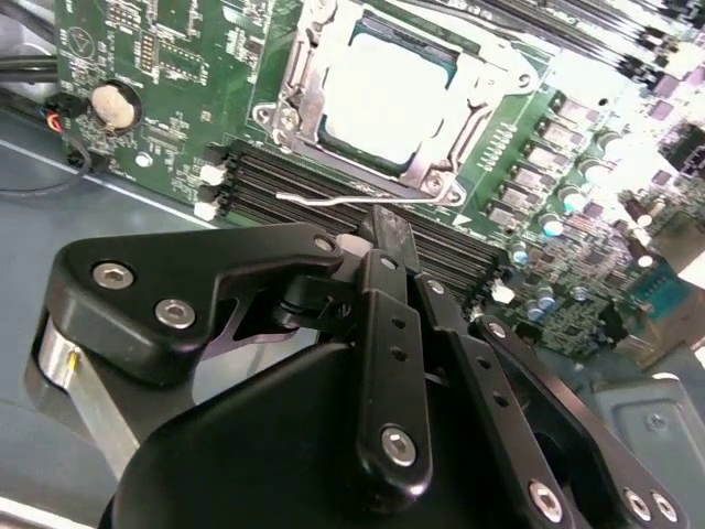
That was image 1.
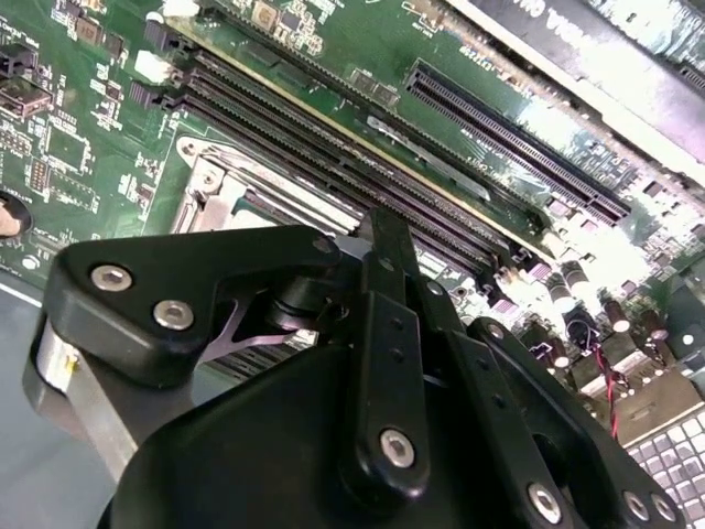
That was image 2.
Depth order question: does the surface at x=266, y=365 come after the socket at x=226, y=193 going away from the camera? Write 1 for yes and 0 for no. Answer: 1
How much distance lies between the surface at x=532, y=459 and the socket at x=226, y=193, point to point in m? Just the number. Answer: 0.138
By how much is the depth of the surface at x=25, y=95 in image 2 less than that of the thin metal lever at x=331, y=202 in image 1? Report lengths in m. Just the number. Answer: 0.054
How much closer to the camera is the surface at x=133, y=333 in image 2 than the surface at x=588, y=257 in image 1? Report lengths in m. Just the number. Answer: 0.142
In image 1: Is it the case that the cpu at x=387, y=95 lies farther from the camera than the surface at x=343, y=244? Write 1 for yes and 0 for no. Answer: 1
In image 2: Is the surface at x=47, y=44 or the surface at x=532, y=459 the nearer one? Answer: surface at x=532, y=459
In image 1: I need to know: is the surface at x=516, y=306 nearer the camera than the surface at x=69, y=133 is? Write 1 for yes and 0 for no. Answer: 0
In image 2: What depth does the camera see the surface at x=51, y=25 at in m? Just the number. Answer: 0.151
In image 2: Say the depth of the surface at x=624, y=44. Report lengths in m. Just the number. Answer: 0.072
